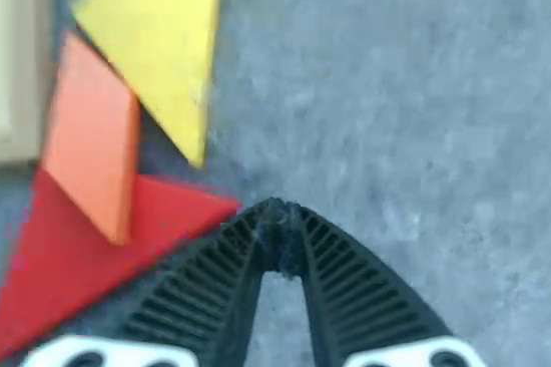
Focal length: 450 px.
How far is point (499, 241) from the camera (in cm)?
14.4
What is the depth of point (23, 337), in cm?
14.3
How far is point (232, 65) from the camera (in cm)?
16.3
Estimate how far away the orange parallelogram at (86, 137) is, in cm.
14.8
